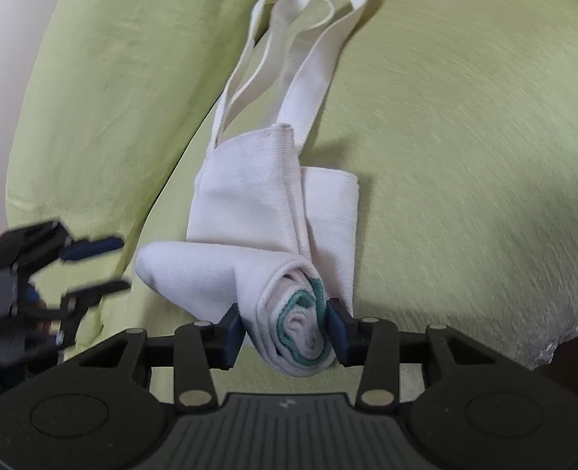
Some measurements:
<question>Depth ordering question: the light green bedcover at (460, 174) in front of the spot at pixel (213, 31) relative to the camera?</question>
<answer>Yep</answer>
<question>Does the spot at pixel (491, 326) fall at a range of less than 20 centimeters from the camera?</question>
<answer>Yep</answer>
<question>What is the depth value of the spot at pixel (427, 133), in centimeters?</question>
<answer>15.2 centimeters</answer>
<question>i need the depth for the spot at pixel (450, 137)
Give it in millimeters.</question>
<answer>142 millimeters</answer>
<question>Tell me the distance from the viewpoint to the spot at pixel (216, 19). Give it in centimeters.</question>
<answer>47.7 centimeters</answer>
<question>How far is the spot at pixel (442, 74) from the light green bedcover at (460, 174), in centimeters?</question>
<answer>7.0 centimeters</answer>
